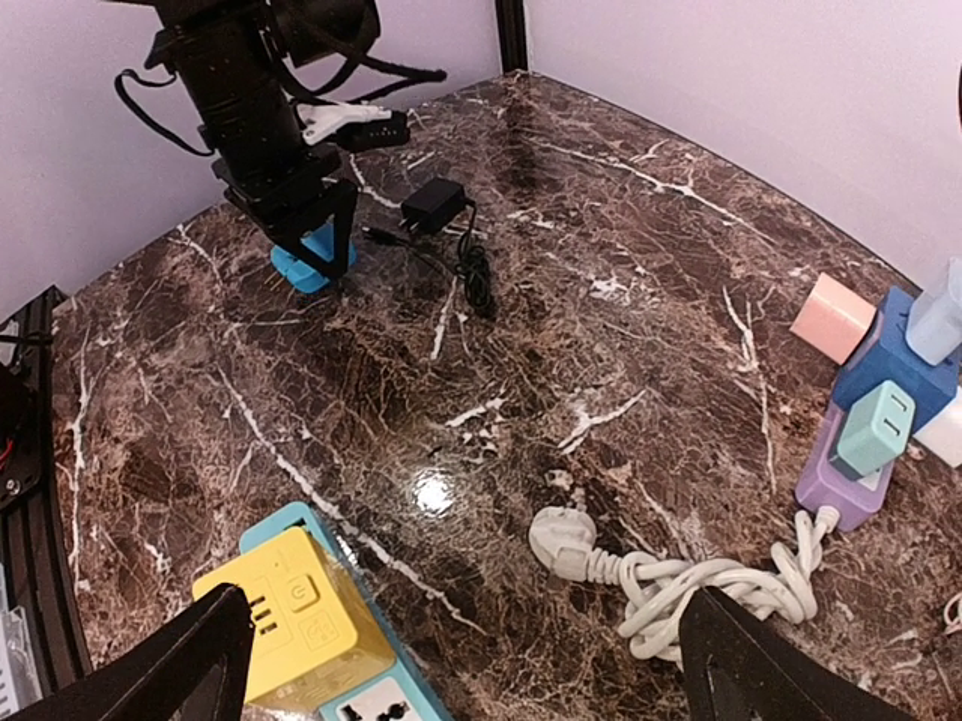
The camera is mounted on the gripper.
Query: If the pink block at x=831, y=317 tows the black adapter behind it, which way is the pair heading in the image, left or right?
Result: right
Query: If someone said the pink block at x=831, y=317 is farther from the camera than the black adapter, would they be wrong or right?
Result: wrong
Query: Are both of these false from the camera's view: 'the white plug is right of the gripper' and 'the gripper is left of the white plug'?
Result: no
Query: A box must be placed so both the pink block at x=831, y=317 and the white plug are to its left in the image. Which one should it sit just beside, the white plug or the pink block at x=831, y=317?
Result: the pink block
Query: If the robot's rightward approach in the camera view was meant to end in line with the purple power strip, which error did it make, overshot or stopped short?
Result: stopped short
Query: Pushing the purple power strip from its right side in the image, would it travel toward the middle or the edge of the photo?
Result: the middle
